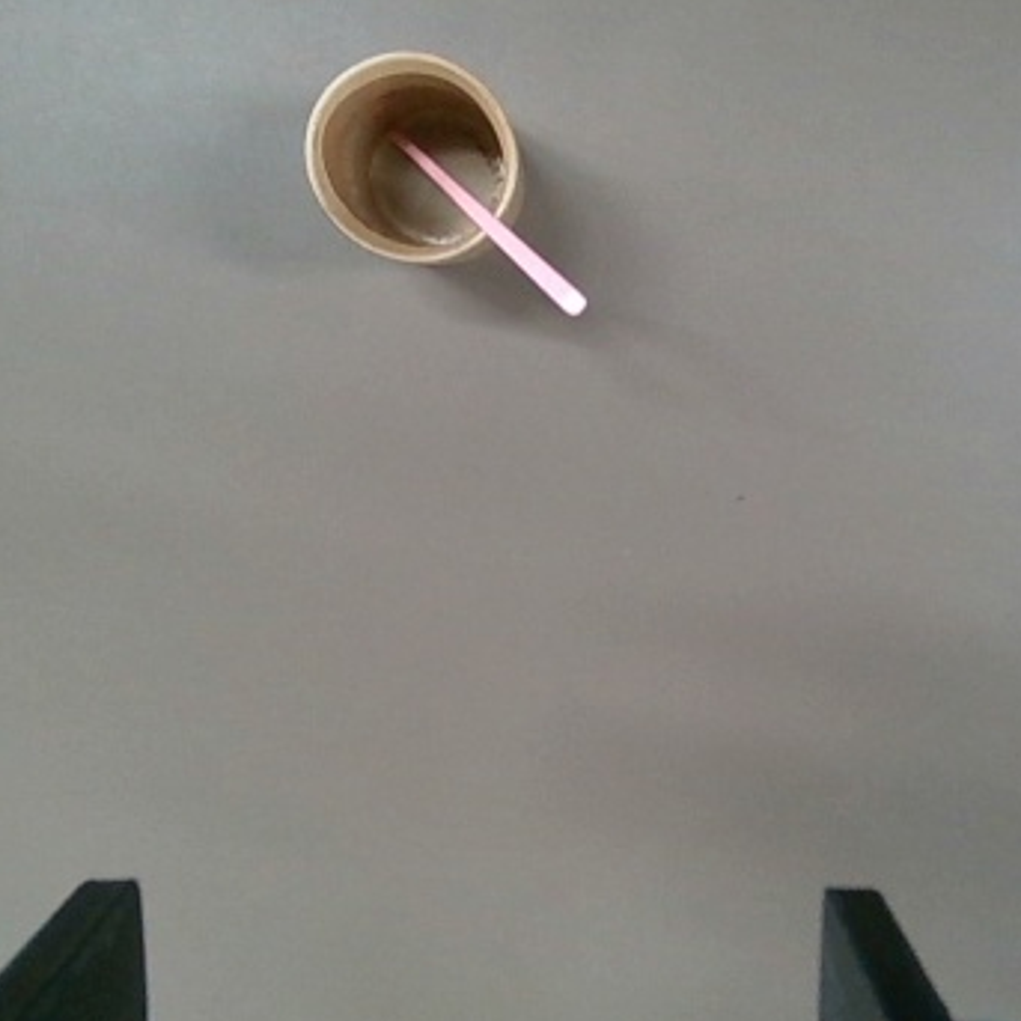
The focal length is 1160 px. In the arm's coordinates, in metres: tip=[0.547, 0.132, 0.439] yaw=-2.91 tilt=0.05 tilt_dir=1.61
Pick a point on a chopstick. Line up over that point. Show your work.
Chopstick: at (504, 242)
Spot straight below the gripper: (548, 474)
Offset right in the image ≈ -0.012 m
Offset up in the image ≈ 0.109 m
Image right, in the arm's axes = (cos(yaw), sin(yaw)) = (cos(-2.91), sin(-2.91)) = (-0.973, -0.230)
Image up, in the arm's axes = (-sin(yaw), cos(yaw)) = (0.230, -0.973)
Move = offset right × image right + offset up × image up = -0.012 × (-0.973, -0.230) + 0.109 × (0.230, -0.973) = (0.037, -0.103) m
Goal = tip + move = (0.547, 0.132) + (0.037, -0.103) = (0.584, 0.029) m
Length of the move = √(0.037² + (-0.103)²) = 0.109 m
Lined up to begin with (within 0.02 m)? 0.109 ≥ 0.02, so no
